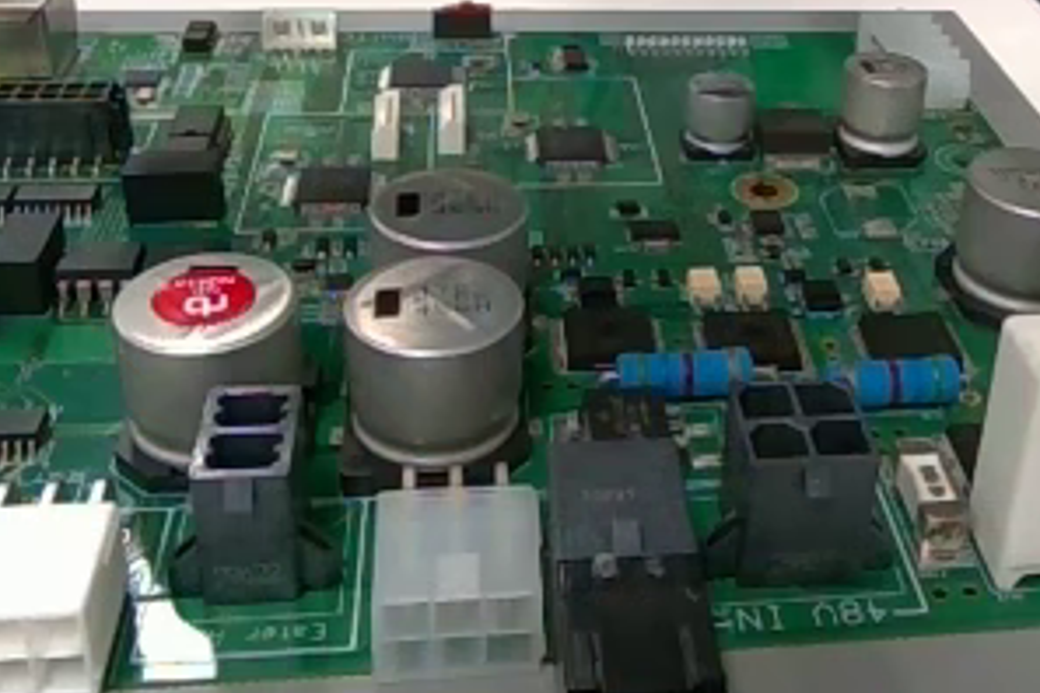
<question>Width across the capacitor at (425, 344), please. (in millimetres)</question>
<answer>17 mm or so.</answer>
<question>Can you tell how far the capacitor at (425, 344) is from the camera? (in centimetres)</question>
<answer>13.3 cm from the camera.</answer>
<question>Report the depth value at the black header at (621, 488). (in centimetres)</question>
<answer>Depth: 12.2 cm.</answer>
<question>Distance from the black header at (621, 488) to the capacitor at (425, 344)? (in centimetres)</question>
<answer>Roughly 2.5 cm in a straight line.</answer>
